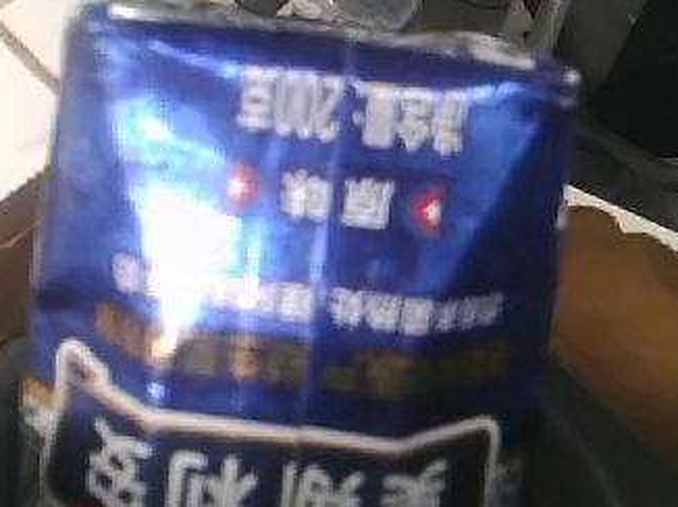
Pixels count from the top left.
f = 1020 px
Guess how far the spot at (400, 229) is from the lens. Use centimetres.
7.9
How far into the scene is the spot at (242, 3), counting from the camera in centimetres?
220.2
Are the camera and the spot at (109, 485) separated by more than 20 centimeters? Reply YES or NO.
NO
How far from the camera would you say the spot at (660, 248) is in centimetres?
24.4
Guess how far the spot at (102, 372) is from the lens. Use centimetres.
8.2
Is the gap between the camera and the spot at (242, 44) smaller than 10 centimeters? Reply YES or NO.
YES
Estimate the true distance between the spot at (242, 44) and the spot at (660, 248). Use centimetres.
18.5
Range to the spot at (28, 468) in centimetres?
8.8
